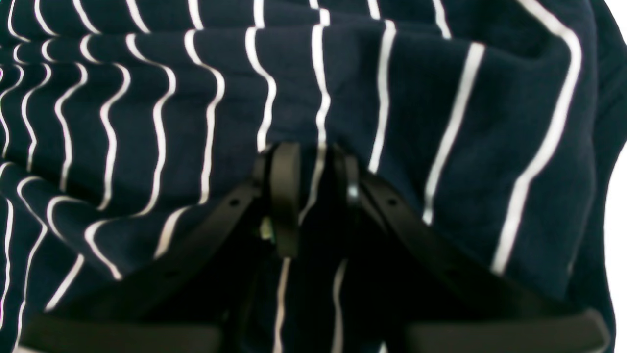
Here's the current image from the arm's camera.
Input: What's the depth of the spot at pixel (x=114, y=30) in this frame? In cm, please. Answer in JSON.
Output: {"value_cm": 13.3}
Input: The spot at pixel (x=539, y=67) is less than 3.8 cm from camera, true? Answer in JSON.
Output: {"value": false}
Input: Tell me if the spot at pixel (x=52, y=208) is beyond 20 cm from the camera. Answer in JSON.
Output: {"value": false}
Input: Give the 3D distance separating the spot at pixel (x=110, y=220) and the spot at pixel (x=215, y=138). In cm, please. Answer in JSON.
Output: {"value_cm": 5.6}
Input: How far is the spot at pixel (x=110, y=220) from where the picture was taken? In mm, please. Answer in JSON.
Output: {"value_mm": 112}
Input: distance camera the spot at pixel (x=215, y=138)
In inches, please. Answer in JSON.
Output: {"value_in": 4.5}
